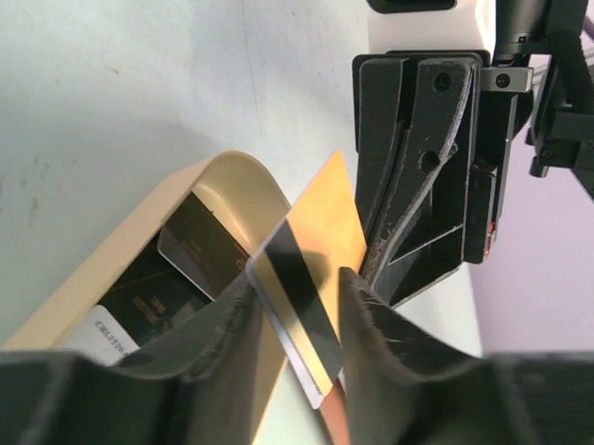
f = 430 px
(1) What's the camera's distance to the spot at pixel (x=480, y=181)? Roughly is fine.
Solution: The spot at pixel (x=480, y=181) sits about 20 centimetres away.
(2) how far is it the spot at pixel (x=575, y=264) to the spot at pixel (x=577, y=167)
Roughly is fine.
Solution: Roughly 67 centimetres in a straight line.
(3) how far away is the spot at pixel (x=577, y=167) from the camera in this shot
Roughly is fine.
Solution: The spot at pixel (x=577, y=167) sits about 23 centimetres away.
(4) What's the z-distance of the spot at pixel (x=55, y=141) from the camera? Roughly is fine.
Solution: It's 19 centimetres away.
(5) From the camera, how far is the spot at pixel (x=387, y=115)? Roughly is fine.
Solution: 19 centimetres or so.
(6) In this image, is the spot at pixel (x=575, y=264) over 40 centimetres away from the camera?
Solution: yes
